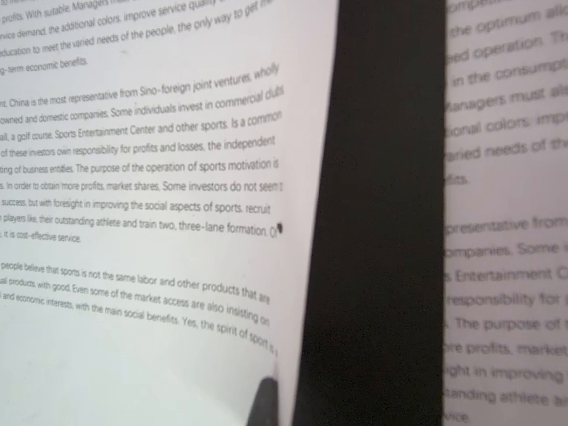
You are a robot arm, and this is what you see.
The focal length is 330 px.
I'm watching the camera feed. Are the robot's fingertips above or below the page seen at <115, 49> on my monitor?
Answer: Below.
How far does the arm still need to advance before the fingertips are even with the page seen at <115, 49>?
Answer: 2.8 inches.
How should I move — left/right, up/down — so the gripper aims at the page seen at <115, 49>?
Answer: Left: 2.2 inches and up: 3.2 inches.
